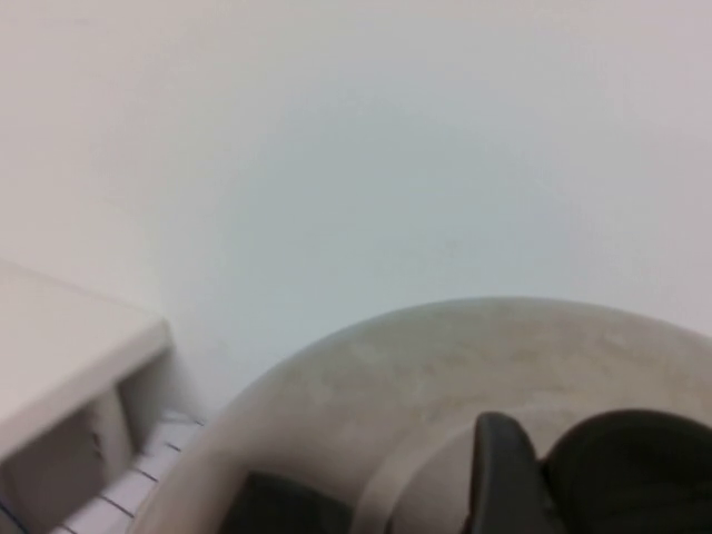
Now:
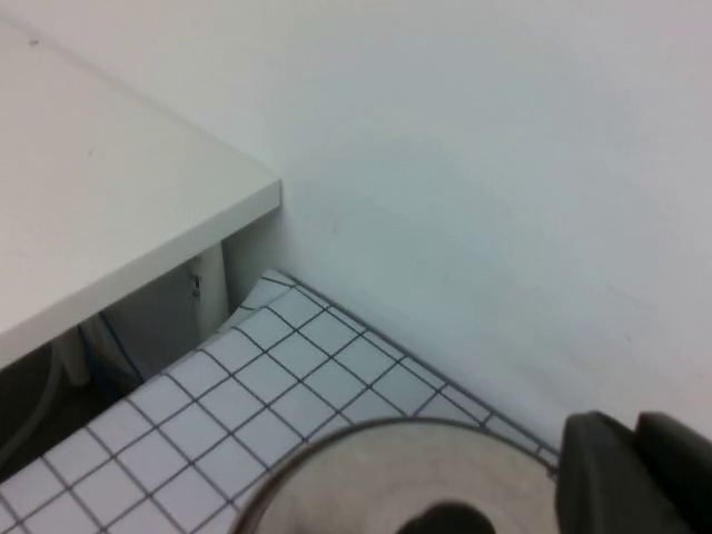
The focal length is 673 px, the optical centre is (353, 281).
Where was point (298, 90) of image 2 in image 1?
[168, 231]
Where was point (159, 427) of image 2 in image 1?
out of view
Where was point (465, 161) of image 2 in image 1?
[318, 255]
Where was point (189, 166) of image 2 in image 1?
[78, 325]
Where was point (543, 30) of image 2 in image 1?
[345, 127]
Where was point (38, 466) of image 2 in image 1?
out of view
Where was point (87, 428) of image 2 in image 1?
out of view
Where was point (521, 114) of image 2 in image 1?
[349, 201]
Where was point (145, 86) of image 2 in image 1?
[34, 266]
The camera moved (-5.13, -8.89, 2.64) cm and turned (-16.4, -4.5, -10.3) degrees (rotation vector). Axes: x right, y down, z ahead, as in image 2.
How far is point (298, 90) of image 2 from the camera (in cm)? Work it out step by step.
Same point in image 1: (168, 231)
Lens distortion: small
Without the rotation = (168, 231) rotated by (16.4, 4.5, 10.3) degrees = (243, 1)
Shift in y = 1 − 90 = -89 px
Pixels from centre = 1 − 281 = -280 px
Depth = (focal length × move down − pixels from centre × move ahead) / shift = (673 × (-8.89) − (-280) × 2.64) / (-89) = (-5982.97 − (-739.2)) / (-89) = -5243.77 / (-89) = 58.9 cm
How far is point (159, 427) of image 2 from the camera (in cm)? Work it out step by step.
Same point in image 1: out of view, so can't triangulate
Estimated depth ≈ 55.8 cm
